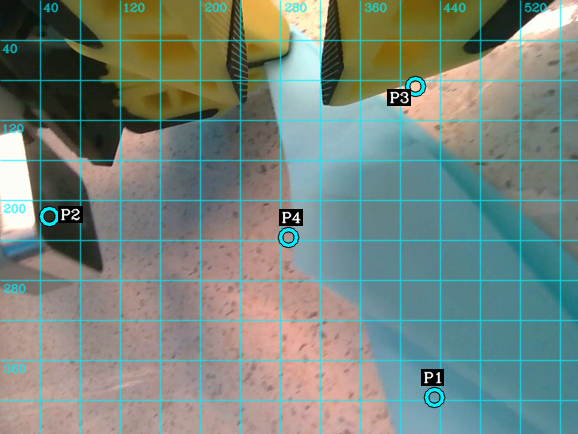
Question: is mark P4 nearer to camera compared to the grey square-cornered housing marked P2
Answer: no

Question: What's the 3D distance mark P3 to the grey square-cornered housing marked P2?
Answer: About 0.12 meters apart.

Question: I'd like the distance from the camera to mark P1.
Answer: About 0.10 meters.

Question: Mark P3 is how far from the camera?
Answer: It's roughly 0.12 meters from the lens.

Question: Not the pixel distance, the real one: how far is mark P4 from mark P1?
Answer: My estimate is 0.08 meters.

